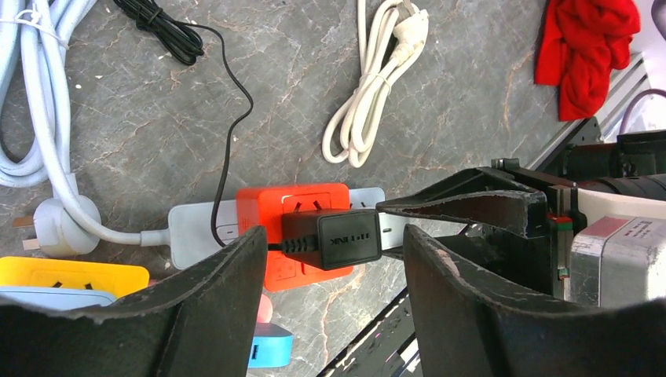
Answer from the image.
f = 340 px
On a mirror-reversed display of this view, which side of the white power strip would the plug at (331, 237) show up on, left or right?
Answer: Left
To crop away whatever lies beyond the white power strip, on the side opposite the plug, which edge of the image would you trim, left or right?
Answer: Left
